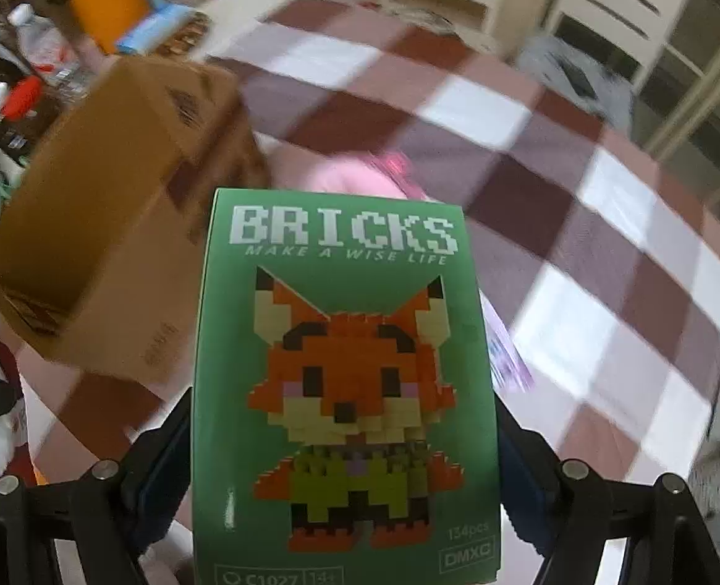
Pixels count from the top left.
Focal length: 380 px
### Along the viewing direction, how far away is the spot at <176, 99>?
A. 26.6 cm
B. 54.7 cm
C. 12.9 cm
A.

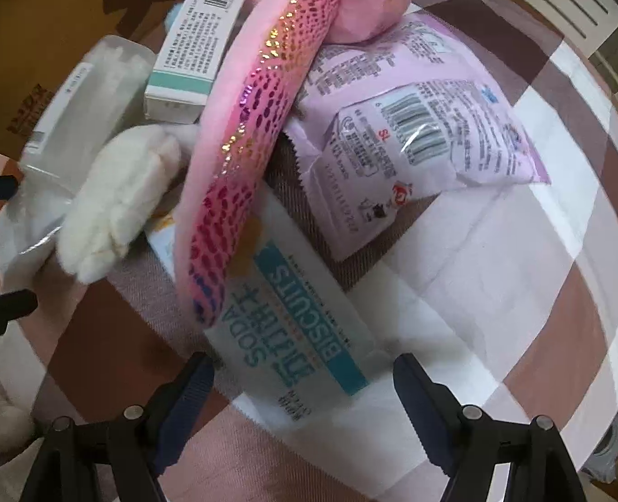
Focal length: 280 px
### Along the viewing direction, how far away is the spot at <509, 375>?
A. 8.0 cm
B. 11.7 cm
B.

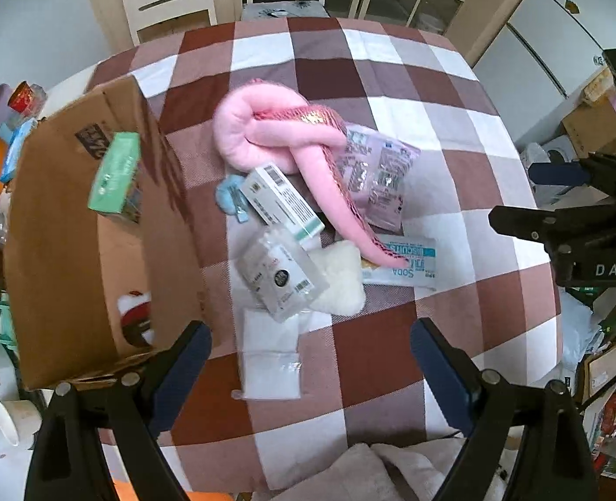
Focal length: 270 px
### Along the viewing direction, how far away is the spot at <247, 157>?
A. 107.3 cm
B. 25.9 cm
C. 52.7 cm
B.

